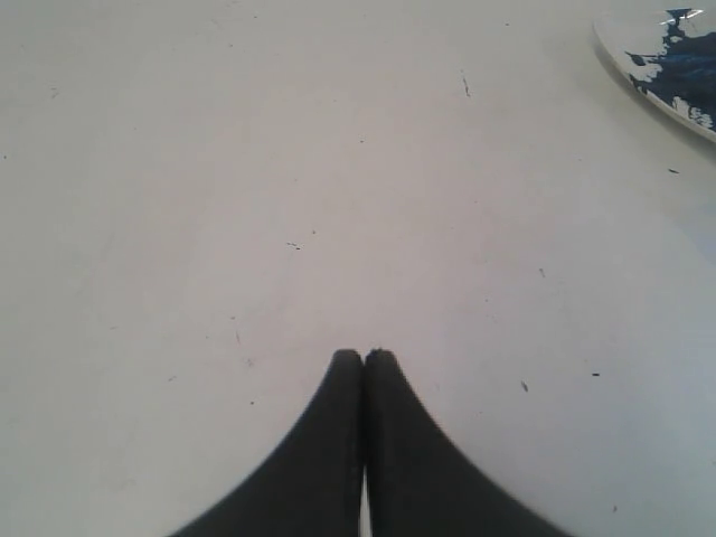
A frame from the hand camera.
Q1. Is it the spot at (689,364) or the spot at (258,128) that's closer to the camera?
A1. the spot at (689,364)

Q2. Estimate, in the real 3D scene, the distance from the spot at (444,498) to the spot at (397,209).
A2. roughly 27.6 centimetres

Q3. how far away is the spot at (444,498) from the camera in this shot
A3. roughly 6.7 centimetres

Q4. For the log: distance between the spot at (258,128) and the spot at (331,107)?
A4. roughly 6.2 centimetres

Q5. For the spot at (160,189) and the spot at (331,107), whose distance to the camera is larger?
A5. the spot at (331,107)

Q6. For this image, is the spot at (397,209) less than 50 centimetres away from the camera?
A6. yes

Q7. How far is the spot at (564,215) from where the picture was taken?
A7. roughly 34.0 centimetres

